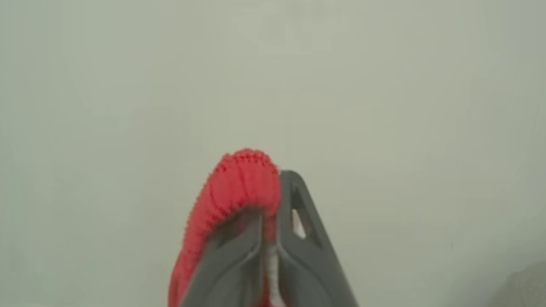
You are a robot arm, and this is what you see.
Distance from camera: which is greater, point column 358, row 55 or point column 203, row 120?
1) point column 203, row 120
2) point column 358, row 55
1) point column 203, row 120
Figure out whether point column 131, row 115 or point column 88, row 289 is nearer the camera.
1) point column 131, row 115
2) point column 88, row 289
1) point column 131, row 115
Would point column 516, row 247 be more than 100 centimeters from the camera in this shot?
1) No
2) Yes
1) No
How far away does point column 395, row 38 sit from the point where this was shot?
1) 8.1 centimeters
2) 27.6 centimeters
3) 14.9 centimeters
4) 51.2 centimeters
4) 51.2 centimeters
